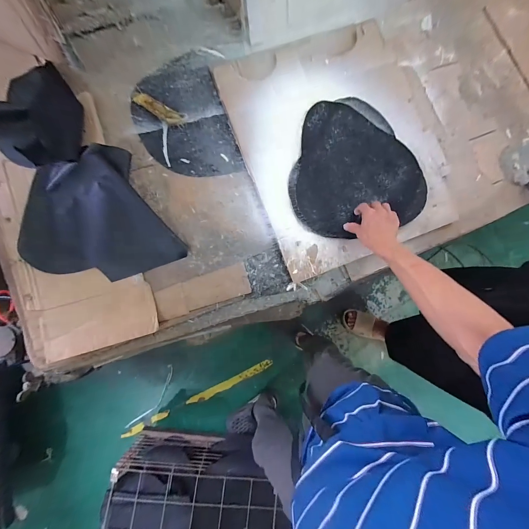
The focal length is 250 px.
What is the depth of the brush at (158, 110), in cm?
62.8
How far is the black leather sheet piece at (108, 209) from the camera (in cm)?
56.9
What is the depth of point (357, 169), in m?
0.659
